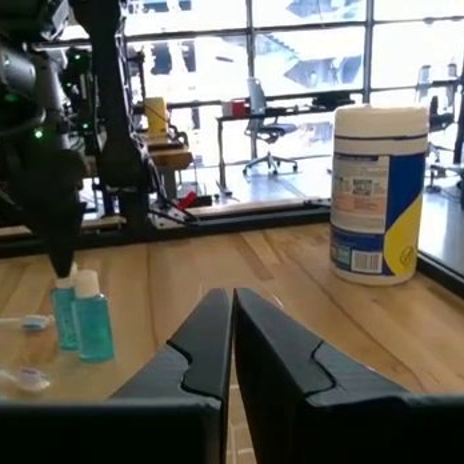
In the end effector's frame, what displacement reaches the white-capped blue bottle at pixel (x=94, y=328)?
[1] left: 0.108 m, down: 0.170 m, forward: 0.256 m
[2] right: 0.108 m, up: 0.170 m, forward: 0.256 m
[3] right: 0.108 m, down: 0.170 m, forward: 0.256 m
[4] left: 0.108 m, up: 0.170 m, forward: 0.256 m
[1] left: 0.108 m, down: 0.170 m, forward: 0.256 m

Determine if the end effector, advanced 0.6 m along its pointing direction, would still be short of the white cap at pixel (x=87, y=288).
[1] Yes
[2] No
[2] No

For alignment with the white cap at pixel (x=87, y=288), is a rightward move of the end effector required?
[1] Yes
[2] No
[2] No

